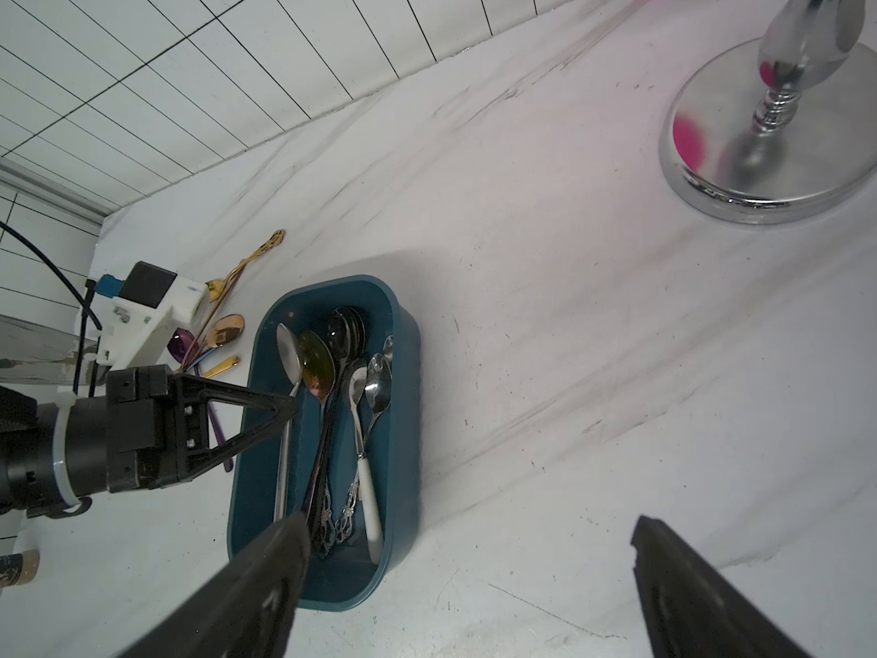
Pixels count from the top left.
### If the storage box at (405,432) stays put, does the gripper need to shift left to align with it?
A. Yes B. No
A.

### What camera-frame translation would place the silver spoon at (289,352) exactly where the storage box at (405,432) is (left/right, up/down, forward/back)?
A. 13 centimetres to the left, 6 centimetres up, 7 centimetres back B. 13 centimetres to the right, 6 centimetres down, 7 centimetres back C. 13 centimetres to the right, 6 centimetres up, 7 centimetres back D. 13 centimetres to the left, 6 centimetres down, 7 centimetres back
B.

